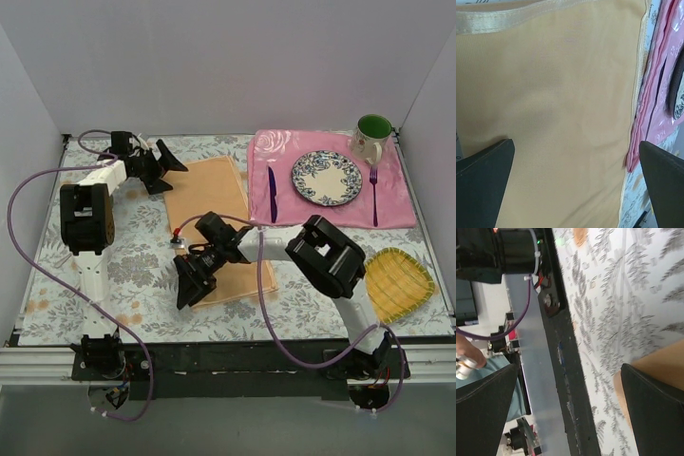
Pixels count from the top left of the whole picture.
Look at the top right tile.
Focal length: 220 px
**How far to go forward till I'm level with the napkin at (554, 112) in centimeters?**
Approx. 3.8cm

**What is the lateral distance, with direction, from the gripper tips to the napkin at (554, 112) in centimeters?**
Left 1.8cm

